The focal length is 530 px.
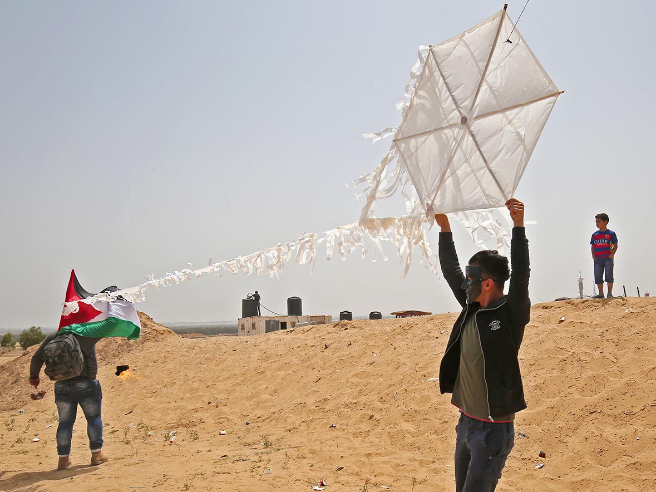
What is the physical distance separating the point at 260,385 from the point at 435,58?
729cm

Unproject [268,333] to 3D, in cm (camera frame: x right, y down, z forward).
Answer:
(-155, 228, 1373)

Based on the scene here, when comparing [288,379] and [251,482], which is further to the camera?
[288,379]

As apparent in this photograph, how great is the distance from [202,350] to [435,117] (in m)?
10.3

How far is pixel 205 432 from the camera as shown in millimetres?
8003

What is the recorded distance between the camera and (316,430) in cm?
707

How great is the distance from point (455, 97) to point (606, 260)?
5476 millimetres

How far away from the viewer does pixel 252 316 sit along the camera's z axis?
1720cm

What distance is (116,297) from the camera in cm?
536

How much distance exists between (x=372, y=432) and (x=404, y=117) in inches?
170

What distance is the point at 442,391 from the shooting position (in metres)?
3.13

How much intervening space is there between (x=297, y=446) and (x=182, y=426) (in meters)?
2.95

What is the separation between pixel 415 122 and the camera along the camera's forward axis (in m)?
3.69

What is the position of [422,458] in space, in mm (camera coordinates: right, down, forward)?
(984, 2227, 5520)

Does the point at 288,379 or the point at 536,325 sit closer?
the point at 536,325

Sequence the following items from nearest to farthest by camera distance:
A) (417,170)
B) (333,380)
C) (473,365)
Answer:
(473,365)
(417,170)
(333,380)

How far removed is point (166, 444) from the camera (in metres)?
7.23

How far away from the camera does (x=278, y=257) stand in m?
3.96

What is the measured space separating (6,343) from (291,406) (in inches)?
1723

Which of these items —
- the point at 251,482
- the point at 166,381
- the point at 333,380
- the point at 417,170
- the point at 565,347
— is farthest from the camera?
the point at 166,381

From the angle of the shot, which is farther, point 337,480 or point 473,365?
point 337,480

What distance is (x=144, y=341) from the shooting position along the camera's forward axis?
14.8 metres

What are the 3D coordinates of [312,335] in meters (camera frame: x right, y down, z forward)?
(-0.33, 1.96, 11.56)
